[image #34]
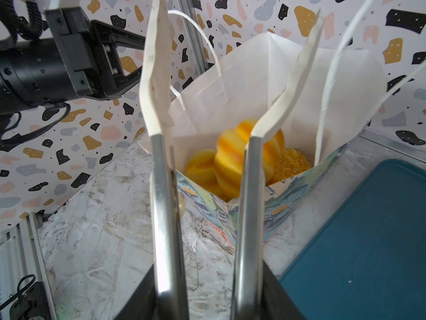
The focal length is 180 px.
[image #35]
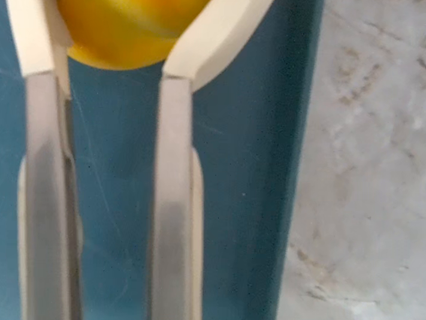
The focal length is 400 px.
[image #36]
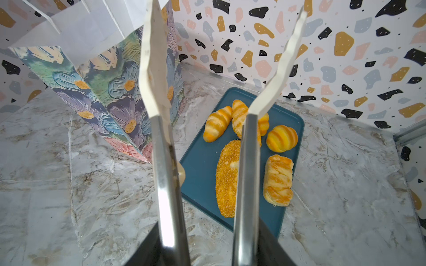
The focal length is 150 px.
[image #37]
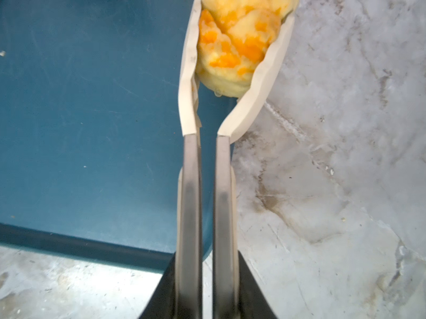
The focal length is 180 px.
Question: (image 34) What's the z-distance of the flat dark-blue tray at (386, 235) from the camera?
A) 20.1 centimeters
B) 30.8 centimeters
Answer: B

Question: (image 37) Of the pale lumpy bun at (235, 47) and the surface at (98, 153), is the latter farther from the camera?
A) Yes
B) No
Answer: A

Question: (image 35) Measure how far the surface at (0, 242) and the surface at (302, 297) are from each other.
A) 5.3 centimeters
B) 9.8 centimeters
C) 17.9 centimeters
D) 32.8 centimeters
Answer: B

